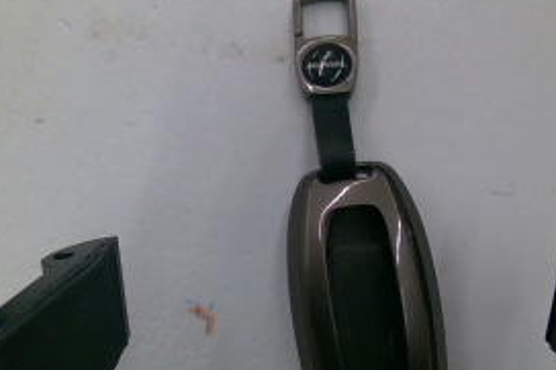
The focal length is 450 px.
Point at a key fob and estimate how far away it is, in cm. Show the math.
Pixel: (366, 313)
Edge pixels: (294, 330), (441, 312)
Apparent span = sqrt((441 - 294)^2 + (330 - 312)^2) = 148 px
Real span ≈ 4.1 cm
Distance from the camera = focal length * real span / apparent span = 450 * 4.1 / 148 = 12.5 cm
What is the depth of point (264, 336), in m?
0.140
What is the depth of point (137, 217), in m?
0.150
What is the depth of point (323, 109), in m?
0.143
